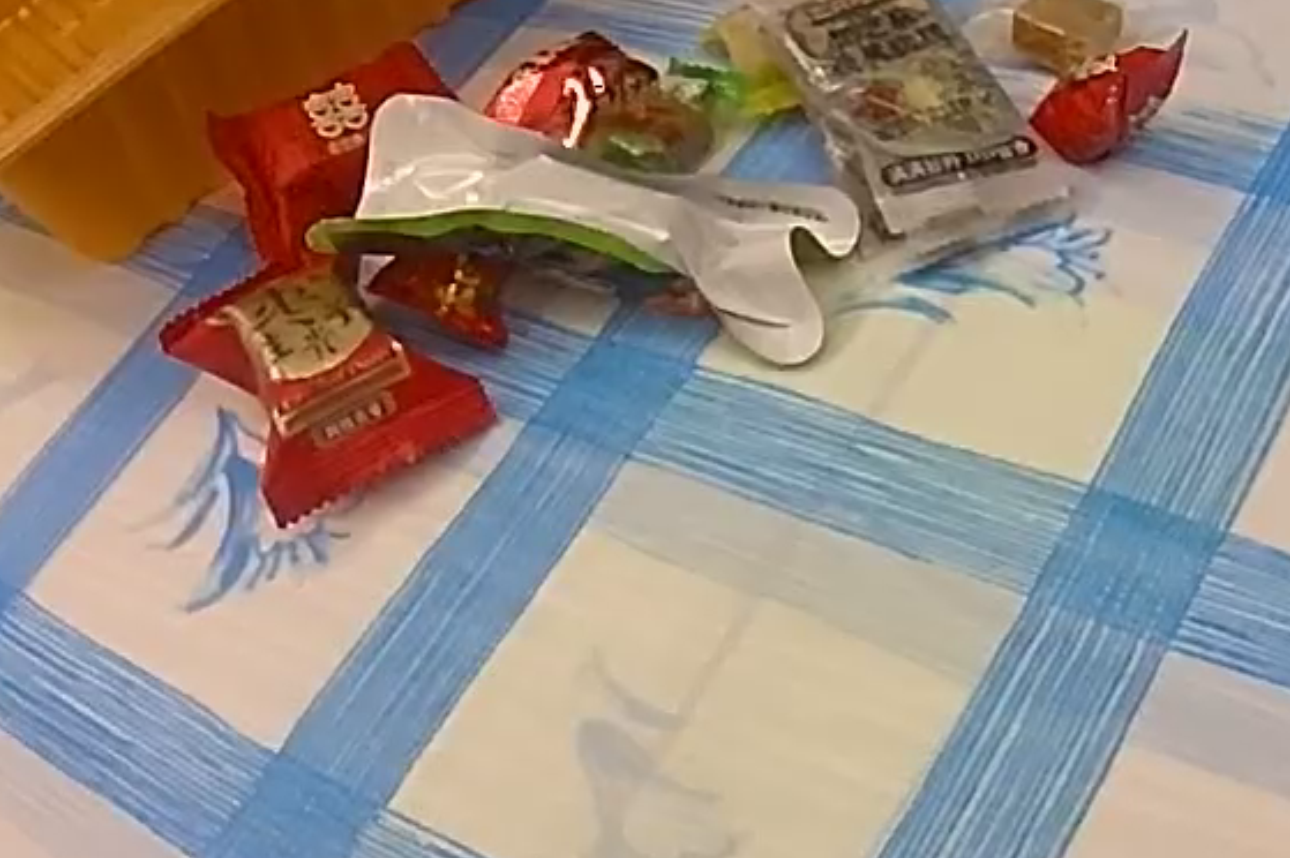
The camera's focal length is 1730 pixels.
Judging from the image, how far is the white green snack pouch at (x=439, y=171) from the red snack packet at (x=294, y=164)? Straight line: 0.048 m.
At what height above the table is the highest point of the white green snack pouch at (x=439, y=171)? It reaches 0.034 m.
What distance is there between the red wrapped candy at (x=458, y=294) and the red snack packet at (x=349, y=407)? Roughly 0.041 m.
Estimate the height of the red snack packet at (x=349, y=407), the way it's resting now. It stands 0.029 m high.
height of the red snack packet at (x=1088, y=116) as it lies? Its top is 0.022 m up.
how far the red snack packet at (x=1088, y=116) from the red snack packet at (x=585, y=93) Just about 0.123 m.
